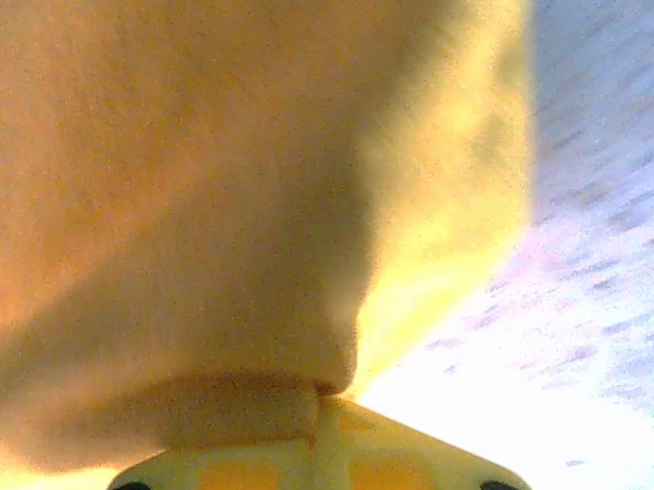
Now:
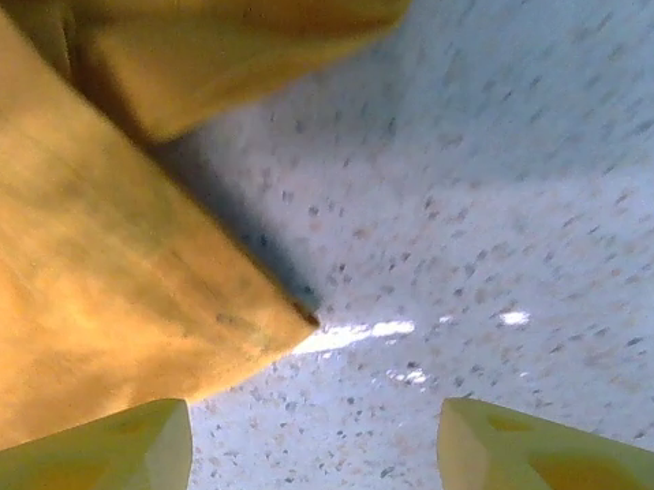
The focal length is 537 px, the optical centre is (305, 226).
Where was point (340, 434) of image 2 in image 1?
out of view
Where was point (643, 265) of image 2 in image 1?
out of view
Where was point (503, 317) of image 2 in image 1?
out of view
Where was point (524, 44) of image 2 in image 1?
out of view
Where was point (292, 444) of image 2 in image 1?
out of view
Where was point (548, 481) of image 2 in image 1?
on the gripper
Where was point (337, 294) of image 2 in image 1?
out of view
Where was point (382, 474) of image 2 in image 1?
out of view
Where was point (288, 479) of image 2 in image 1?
out of view
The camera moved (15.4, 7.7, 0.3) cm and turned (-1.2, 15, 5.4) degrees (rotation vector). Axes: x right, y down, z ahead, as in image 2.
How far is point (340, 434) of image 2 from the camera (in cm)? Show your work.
Match in image 1: out of view, so can't triangulate
Depth by eye ≈ 16.0 cm
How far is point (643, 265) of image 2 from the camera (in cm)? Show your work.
Match in image 1: out of view, so can't triangulate
Depth by eye ≈ 13.8 cm
